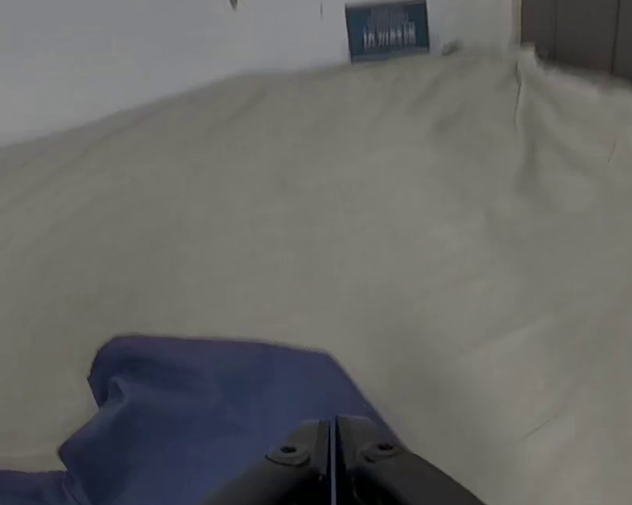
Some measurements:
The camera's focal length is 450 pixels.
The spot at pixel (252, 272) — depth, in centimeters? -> 37.6 cm.
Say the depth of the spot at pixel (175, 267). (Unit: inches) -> 15.6 in.
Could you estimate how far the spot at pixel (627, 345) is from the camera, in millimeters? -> 250 mm.
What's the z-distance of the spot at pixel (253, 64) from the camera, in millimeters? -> 879 mm.
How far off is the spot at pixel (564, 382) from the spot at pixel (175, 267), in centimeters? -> 32.8 cm.
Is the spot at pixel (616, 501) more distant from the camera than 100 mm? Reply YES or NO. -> YES.
